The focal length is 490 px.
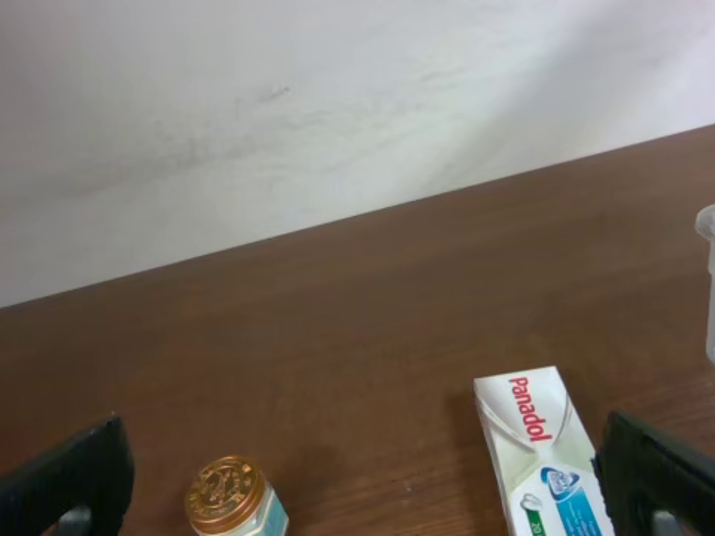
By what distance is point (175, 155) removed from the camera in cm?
59.2

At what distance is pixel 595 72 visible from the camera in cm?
57.2

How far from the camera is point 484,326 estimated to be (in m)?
0.384

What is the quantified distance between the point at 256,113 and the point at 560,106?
371 mm

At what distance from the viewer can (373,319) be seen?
0.429m

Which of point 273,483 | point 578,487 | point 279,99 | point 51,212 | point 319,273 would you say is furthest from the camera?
point 51,212

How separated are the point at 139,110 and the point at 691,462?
2.030 feet

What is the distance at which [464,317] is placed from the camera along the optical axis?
400 mm

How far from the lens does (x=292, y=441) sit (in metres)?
0.329

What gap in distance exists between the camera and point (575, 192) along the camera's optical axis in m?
0.542

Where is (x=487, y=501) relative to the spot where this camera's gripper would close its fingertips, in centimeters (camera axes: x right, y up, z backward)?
(6.9, -9.2, -16.3)

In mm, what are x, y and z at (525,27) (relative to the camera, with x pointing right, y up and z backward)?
(191, 275, -545)

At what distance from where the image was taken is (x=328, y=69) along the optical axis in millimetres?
555

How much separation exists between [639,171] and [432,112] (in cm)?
25.1

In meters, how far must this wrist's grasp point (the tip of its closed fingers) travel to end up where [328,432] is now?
0.247

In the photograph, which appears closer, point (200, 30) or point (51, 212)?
point (200, 30)

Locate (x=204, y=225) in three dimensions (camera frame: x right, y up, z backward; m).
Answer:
(-0.199, 0.055, -0.638)

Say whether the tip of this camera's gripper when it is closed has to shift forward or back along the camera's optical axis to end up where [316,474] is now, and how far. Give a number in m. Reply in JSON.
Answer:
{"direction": "forward", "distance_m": 0.206}

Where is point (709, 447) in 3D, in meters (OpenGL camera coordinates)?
(0.189, -0.096, -0.251)

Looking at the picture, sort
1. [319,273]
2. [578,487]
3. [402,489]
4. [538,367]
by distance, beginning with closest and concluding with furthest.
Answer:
[578,487], [402,489], [538,367], [319,273]

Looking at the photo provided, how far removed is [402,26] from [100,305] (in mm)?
483

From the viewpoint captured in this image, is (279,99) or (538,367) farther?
(279,99)

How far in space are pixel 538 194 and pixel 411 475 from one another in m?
0.392

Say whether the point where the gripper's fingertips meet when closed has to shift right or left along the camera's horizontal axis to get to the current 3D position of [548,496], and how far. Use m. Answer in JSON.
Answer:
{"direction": "right", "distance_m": 0.088}

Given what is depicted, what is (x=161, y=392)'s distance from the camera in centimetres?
41.3

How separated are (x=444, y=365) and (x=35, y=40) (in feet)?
1.799

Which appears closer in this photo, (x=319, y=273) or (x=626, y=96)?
(x=319, y=273)
